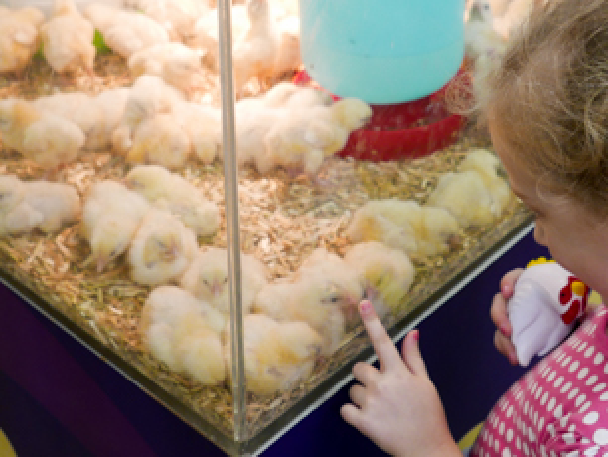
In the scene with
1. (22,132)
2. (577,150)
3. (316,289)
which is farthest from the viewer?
(22,132)

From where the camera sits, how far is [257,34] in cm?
81

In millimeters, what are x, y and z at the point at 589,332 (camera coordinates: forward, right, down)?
(818, 243, 88)

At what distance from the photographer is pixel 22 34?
109 cm

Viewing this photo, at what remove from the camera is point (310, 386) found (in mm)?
862

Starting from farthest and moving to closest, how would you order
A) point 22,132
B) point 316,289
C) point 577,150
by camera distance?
point 22,132 → point 316,289 → point 577,150

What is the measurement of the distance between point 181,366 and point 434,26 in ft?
1.45

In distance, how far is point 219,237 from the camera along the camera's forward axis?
30.8 inches

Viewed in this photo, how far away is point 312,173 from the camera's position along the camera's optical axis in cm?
88

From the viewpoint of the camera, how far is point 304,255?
2.81 feet

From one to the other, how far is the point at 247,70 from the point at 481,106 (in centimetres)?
24

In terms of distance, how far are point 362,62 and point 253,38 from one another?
7.4 inches

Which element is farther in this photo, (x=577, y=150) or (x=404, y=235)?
(x=404, y=235)

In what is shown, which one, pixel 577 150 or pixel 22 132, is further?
pixel 22 132

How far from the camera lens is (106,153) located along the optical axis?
97 cm

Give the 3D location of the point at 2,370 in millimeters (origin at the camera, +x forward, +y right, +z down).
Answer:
(1097, -332, 154)

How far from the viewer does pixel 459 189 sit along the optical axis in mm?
1001

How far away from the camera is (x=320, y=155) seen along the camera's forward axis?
883 millimetres

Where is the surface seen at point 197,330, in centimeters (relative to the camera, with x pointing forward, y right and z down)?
(83, -9, 8)

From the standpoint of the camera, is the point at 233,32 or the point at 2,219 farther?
the point at 2,219

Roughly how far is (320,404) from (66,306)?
0.87 ft

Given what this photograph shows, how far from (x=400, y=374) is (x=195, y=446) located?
7.3 inches

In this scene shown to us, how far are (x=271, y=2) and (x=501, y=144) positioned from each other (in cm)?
24
